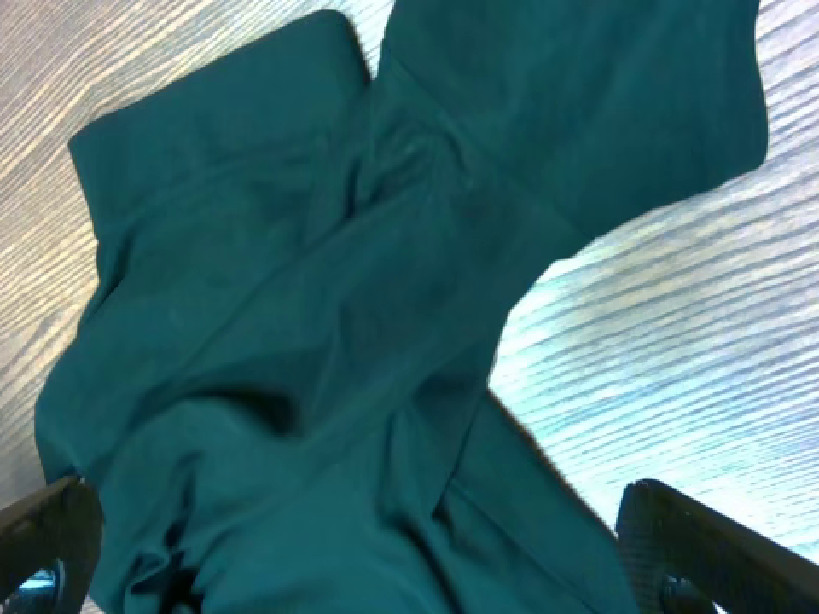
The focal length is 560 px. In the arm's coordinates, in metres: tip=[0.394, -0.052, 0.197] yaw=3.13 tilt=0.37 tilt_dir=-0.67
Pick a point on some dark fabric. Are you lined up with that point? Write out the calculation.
Dark fabric: pixel (338, 212)
Where the gripper would land: (477, 296)
Gap right in the image ≈ -0.075 m
Gap up in the image ≈ 0.041 m
Image right, in the arm's axes = (cos(yaw), sin(yaw)) = (cos(3.13), sin(3.13)) = (-1.000, 0.012)
Image up, in the arm's axes = (-sin(yaw), cos(yaw)) = (-0.012, -1.000)
Move = gap right · image right + gap up · image up = -0.075 · (-1.000, 0.012) + 0.041 · (-0.012, -1.000) = (0.075, -0.042) m
Target = tip + move = (0.394, -0.052) + (0.075, -0.042) = (0.469, -0.094) m
Distance to move = √(0.075² + (-0.042)²) = 0.086 m
Lined up (within 0.02 m)? 0.086 ≥ 0.02, so no
